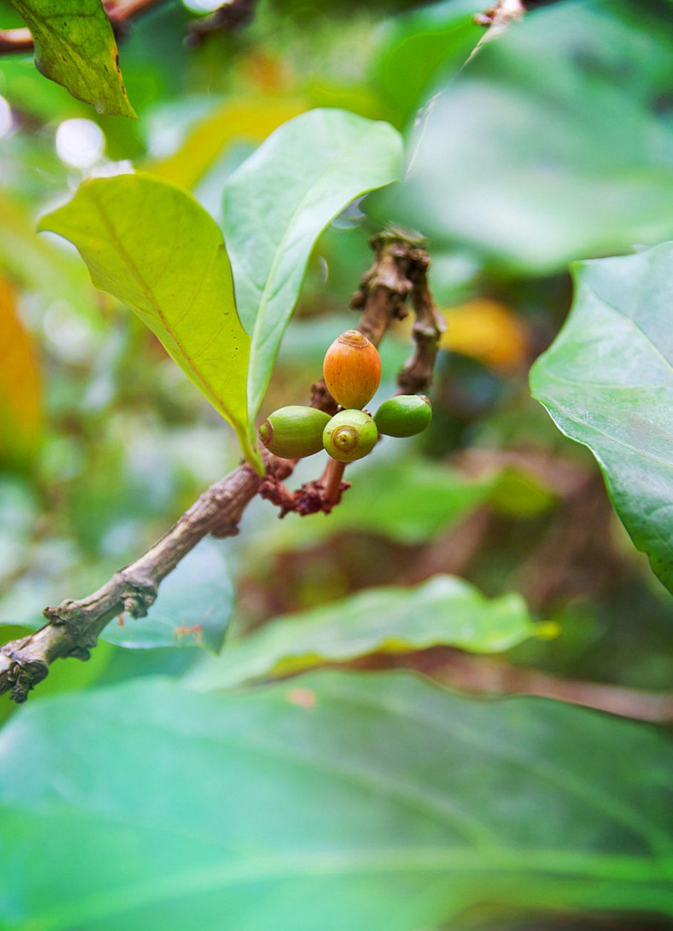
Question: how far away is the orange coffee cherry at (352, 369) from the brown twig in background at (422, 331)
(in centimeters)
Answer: 4.6 cm

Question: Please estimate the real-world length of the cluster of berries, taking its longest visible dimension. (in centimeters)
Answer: 3.1 cm

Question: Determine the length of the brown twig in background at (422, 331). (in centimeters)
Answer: 3.3 cm

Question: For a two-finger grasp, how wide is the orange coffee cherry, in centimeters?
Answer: 1.1 cm

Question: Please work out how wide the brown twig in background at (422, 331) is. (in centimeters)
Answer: 0.7 cm

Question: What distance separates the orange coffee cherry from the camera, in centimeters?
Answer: 16.6 cm

